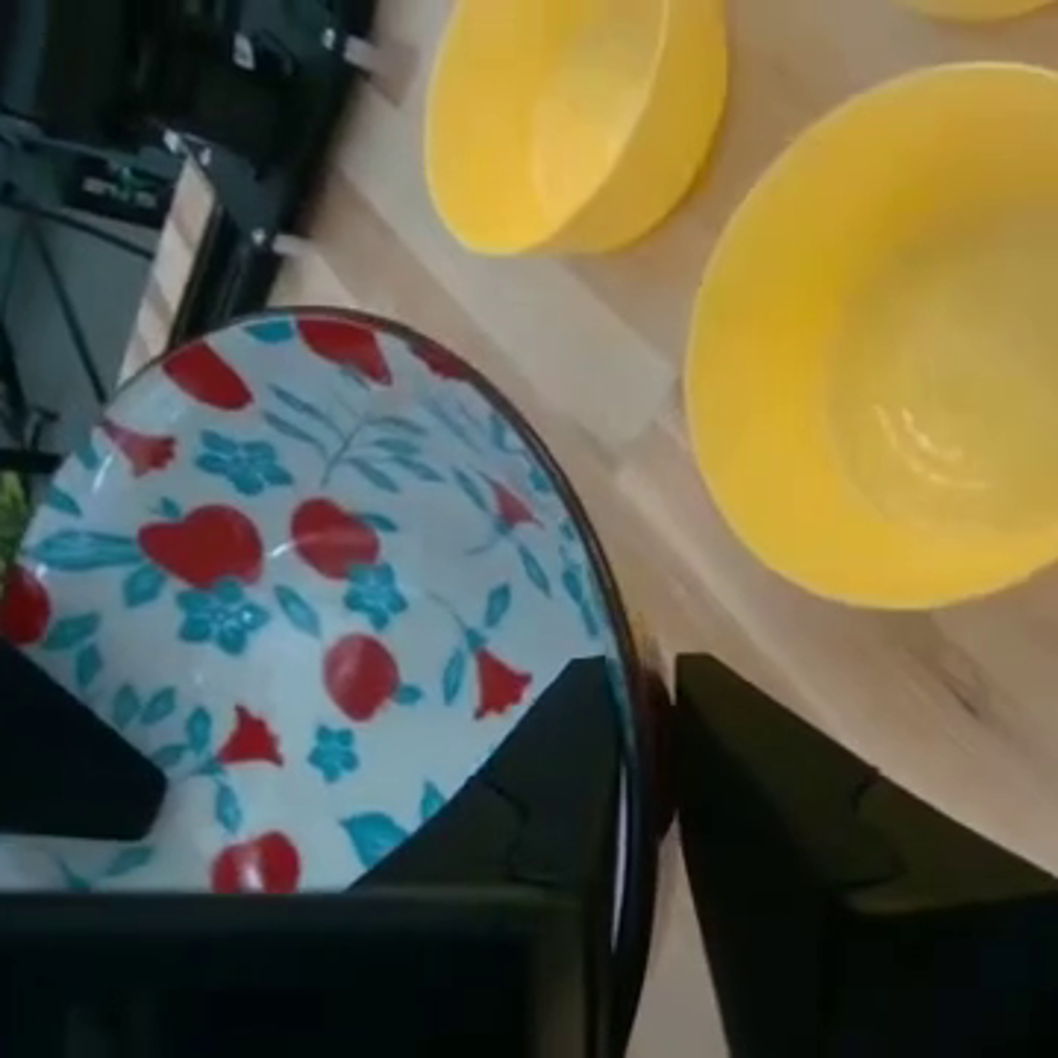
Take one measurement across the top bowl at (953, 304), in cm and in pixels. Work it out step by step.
True span ≈ 11.7 cm
Edges: (943, 69), (943, 603)
Span in the image = 603 − 69 = 534 px
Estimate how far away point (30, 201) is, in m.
3.728
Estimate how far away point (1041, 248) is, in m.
0.227
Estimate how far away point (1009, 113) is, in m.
0.205
